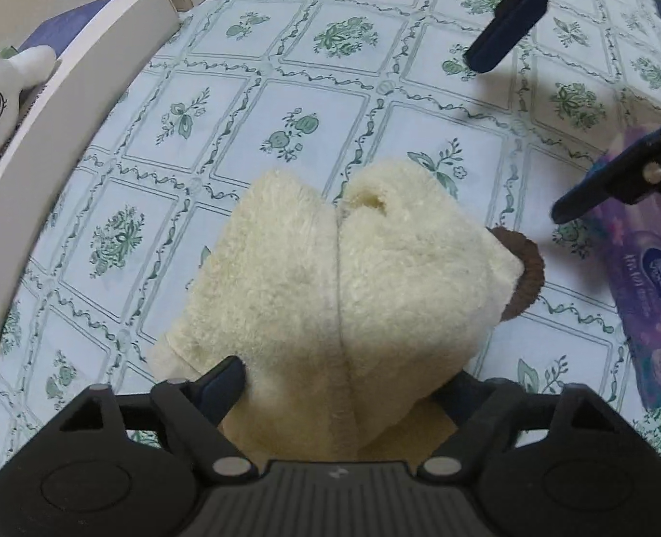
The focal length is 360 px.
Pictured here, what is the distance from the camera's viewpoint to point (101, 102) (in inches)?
9.01

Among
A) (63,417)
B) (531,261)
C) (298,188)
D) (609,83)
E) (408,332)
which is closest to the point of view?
(63,417)

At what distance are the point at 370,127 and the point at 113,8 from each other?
0.882 ft

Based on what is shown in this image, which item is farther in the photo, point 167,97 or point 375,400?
point 167,97

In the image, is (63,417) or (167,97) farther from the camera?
(167,97)

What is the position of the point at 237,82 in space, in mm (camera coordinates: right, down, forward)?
(-66, -131, 223)

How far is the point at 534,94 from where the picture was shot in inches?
7.53

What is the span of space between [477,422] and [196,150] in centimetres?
21.2

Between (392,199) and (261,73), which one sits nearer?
(392,199)

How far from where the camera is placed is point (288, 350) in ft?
0.38

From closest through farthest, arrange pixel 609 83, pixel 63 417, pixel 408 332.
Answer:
pixel 63 417, pixel 408 332, pixel 609 83

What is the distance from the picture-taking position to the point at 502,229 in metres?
0.17

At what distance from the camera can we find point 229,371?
118 millimetres

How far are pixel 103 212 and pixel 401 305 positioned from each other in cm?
20.8

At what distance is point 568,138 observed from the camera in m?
0.18

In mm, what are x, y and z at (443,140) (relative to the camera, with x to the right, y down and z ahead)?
(64, -73, 188)

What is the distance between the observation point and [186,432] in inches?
2.73

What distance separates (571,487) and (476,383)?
0.211 ft

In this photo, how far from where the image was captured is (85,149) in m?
0.23

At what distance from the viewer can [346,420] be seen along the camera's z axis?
10.9 centimetres

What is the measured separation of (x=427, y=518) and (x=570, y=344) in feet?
0.47

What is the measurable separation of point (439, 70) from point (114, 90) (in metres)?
0.26

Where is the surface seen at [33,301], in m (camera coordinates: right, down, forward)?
(-0.219, 0.022, 0.197)
